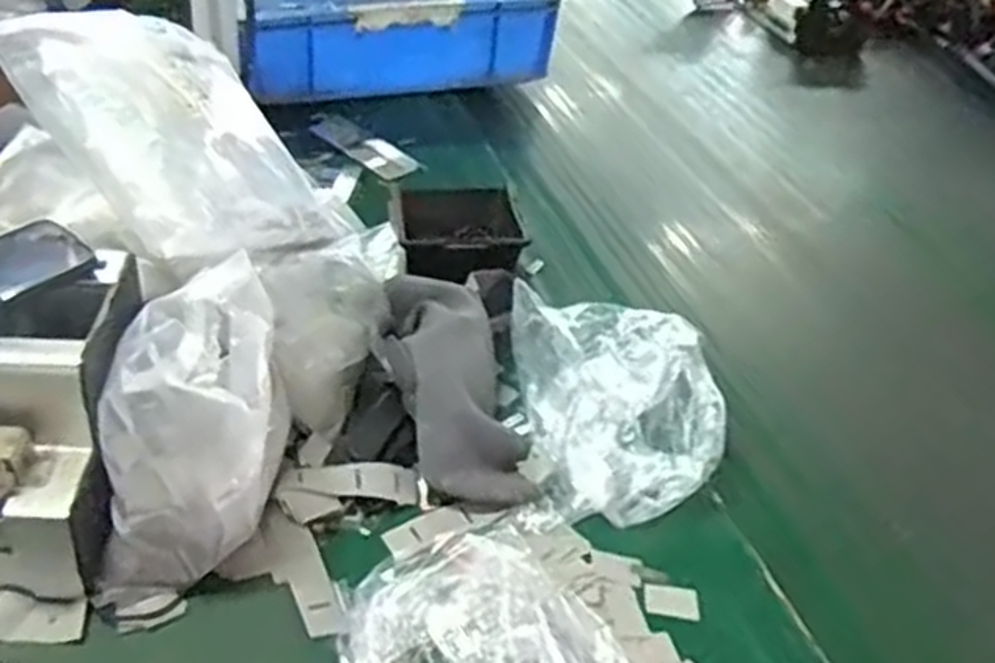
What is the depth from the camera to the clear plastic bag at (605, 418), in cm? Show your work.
Opposite edges: (619, 306), (619, 528)
Real size parallel to the image plane ≈ 16.5 cm
Size in the image = 528 - 306 = 222 px
Focal length ≈ 970 px
Distance from the camera = focal length × real size / size in the image = 970 × 16.5 / 222 = 72.1 cm
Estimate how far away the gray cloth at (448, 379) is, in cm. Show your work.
Opposite edges: (413, 275), (485, 510)
Real size parallel to the image plane ≈ 18.0 cm
Size in the image = √((485 - 413)² + (510 - 275)²) = 246 px
Distance from the camera = focal length × real size / size in the image = 970 × 18.0 / 246 = 71.0 cm
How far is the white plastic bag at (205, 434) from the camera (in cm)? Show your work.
Opposite edges: (200, 270), (193, 586)
Real size parallel to the image plane ≈ 20.5 cm
Size in the image = √((200 - 193)² + (586 - 270)²) = 316 px
Distance from the camera = focal length × real size / size in the image = 970 × 20.5 / 316 = 62.9 cm
